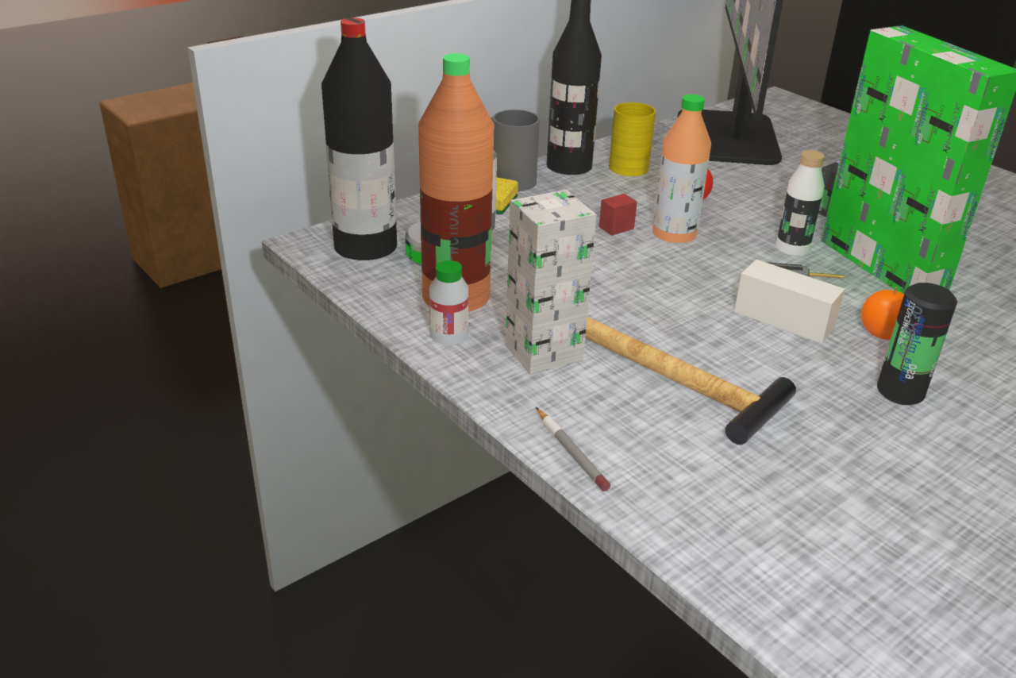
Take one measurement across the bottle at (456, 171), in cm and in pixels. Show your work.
True size ≈ 24.4 cm
Edges: (456, 53), (456, 261)
Size in the image = 261 − 53 = 208 px
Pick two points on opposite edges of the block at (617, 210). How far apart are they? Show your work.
True size ≈ 5.6 cm
Edges: (616, 233), (619, 194)
Size in the image = √((619 − 616)² + (233 − 194)²) = 39 px
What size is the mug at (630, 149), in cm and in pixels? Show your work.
True size ≈ 12.2 cm
Edges: (628, 176), (635, 102)
Size in the image = √((635 − 628)² + (176 − 102)²) = 74 px
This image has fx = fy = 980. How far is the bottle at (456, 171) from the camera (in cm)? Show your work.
Distance from the camera = focal length × true size ÷ size in the image = 980 × 24.4 ÷ 208 = 115.0 cm
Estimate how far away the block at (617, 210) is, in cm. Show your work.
Distance from the camera = focal length × true size ÷ size in the image = 980 × 5.6 ÷ 39 = 140.7 cm
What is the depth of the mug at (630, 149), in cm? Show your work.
Distance from the camera = focal length × true size ÷ size in the image = 980 × 12.2 ÷ 74 = 161.6 cm
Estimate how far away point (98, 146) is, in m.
3.640
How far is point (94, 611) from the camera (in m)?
1.852
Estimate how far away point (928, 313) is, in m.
1.029
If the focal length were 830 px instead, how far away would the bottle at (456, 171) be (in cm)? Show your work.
Distance from the camera = focal length × true size ÷ size in the image = 830 × 24.4 ÷ 208 = 97.4 cm
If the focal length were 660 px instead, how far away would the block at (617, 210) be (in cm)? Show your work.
Distance from the camera = focal length × true size ÷ size in the image = 660 × 5.6 ÷ 39 = 94.8 cm
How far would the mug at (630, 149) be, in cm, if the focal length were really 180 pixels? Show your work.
Distance from the camera = focal length × true size ÷ size in the image = 180 × 12.2 ÷ 74 = 29.7 cm
